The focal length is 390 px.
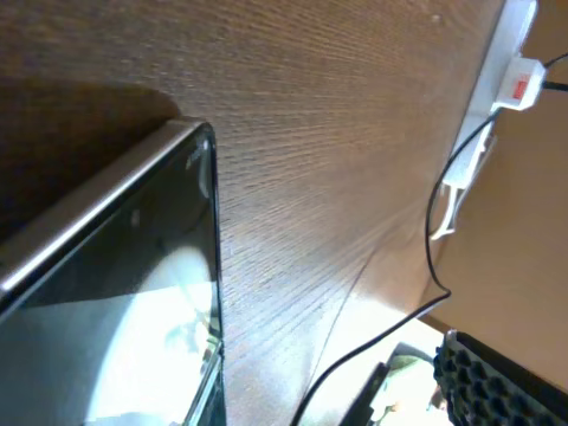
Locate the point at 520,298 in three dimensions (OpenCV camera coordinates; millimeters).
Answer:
(497, 181, 793)

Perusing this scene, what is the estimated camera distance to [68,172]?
0.237ft

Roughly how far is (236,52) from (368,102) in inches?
3.89

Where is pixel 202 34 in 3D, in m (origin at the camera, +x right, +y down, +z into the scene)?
(-0.018, -0.040, 0.087)

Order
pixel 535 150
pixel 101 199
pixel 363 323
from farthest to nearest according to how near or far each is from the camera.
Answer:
pixel 535 150 > pixel 363 323 > pixel 101 199

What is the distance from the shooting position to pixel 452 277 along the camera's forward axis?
0.87 meters

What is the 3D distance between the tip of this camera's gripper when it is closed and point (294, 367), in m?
0.15

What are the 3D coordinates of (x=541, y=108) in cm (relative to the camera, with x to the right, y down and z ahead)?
(48.6, -19.8, 71.0)

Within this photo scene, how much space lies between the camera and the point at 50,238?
5.5 centimetres

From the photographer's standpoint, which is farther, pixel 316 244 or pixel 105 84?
pixel 316 244

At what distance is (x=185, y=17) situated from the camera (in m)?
0.08

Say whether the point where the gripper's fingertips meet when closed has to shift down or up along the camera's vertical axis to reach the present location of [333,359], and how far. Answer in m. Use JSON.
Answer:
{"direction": "down", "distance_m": 0.087}

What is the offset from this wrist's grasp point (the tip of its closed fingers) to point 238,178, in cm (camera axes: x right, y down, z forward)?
(-1.5, -4.5, 2.3)

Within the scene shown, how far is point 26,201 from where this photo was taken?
0.224ft

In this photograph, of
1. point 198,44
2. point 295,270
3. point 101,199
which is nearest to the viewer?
point 101,199

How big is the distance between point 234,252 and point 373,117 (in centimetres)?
10.7

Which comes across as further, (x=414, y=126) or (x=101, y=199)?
(x=414, y=126)

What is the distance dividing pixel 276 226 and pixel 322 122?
44 mm

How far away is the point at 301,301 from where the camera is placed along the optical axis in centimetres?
20.1

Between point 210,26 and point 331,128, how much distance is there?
80 mm

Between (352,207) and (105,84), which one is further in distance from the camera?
(352,207)

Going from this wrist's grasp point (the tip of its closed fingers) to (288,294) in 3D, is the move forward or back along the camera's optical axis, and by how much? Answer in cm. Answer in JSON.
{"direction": "forward", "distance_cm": 8.9}

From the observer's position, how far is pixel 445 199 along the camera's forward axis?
0.53 metres

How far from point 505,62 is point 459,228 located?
50.6 centimetres

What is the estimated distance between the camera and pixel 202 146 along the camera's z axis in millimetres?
77

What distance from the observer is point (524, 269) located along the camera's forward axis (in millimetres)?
776
